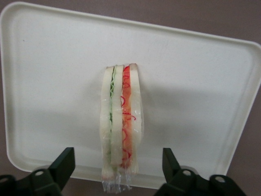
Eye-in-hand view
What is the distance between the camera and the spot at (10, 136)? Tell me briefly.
Approximately 26.4 centimeters.
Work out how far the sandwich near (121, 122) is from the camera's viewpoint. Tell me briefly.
The depth is 18.4 centimeters.
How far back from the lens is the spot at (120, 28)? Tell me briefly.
Roughly 22.1 centimeters from the viewpoint.
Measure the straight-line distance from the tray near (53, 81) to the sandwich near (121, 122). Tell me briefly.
The distance is about 13.5 centimeters.
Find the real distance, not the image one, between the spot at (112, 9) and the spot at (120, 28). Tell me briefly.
Best guess: 2.8 centimeters.
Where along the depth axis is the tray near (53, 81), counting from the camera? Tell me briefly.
It's 24.2 centimeters away.
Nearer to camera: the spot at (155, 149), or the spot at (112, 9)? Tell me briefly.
Pretty sure it's the spot at (112, 9).
